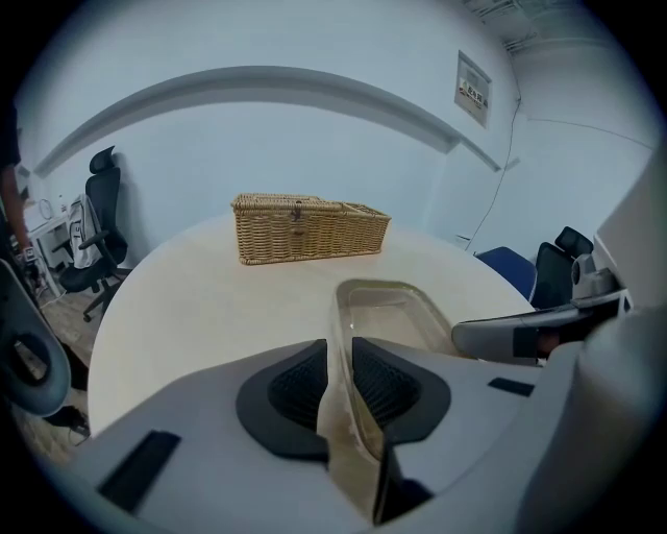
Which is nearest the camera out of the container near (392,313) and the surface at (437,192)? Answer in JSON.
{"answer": "container near (392,313)"}
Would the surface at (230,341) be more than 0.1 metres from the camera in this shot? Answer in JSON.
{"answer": true}
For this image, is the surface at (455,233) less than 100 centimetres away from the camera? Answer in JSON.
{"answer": false}
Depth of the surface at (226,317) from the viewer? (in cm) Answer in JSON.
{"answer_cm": 15.3}
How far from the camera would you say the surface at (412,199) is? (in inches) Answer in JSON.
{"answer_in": 45.3}
